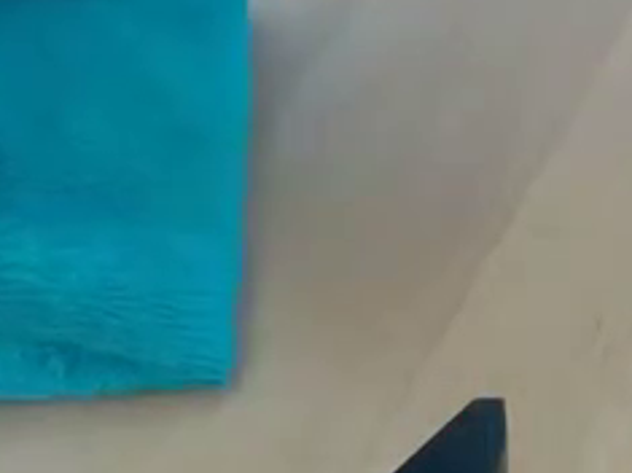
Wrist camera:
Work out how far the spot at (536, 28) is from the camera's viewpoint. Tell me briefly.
295 mm, roughly.

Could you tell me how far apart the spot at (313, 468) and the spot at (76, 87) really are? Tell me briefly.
Around 123 mm, point to point.

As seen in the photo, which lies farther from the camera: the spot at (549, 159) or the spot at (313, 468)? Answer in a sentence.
It would be the spot at (549, 159).

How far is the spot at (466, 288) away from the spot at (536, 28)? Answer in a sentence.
It comes to 108 mm.

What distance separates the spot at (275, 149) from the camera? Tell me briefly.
Roughly 292 mm from the viewpoint.

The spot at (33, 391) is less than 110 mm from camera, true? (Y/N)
N

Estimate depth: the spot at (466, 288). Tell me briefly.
Somewhere near 239 mm.

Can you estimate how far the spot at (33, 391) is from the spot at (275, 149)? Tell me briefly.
Looks like 102 mm.

